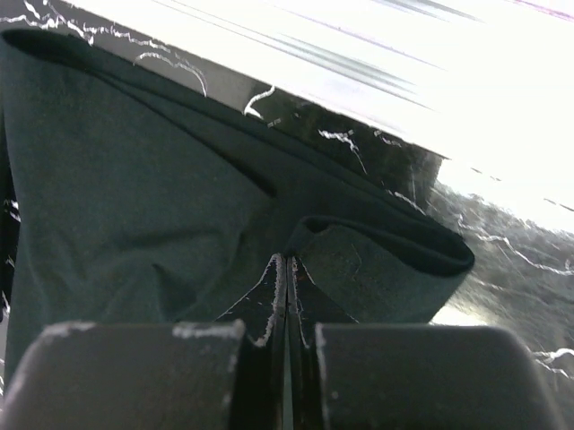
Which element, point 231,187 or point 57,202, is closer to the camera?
point 231,187

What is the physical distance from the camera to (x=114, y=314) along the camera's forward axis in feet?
0.811

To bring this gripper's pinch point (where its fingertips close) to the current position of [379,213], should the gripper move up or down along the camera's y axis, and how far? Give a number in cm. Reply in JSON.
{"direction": "up", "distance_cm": 2.2}

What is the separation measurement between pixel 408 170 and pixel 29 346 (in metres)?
0.330

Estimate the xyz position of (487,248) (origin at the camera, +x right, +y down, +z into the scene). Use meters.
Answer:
(0.092, 0.014, 0.163)

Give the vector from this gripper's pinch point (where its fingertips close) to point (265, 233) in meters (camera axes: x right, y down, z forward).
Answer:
(-0.012, -0.011, 0.044)

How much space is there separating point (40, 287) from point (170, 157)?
0.515ft

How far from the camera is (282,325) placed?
0.083m

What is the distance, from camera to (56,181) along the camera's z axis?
0.215 m

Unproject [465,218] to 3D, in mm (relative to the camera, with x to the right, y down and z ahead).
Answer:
(81, 0, 162)

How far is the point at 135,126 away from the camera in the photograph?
0.195m

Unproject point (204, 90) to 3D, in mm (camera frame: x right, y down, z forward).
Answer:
(-44, -66, 182)

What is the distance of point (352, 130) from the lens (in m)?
0.165

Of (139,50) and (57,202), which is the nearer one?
(139,50)

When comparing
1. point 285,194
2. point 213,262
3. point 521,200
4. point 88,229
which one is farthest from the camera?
point 88,229

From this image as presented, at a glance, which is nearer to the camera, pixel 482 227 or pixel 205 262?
pixel 482 227

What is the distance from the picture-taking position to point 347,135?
0.547ft

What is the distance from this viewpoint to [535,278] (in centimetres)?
16.1

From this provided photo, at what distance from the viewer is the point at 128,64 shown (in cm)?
18.8

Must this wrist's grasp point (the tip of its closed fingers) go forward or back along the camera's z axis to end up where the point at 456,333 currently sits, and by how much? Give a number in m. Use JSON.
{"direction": "back", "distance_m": 0.115}

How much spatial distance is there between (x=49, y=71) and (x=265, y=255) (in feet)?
0.492

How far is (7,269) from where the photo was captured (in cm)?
28.5

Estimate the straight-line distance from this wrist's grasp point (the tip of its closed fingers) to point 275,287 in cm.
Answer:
4.1

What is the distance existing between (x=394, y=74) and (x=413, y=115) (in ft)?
0.064

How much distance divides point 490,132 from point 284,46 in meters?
0.099

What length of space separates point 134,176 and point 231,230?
0.224ft

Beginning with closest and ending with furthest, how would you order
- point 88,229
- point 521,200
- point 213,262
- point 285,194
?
point 521,200
point 285,194
point 213,262
point 88,229
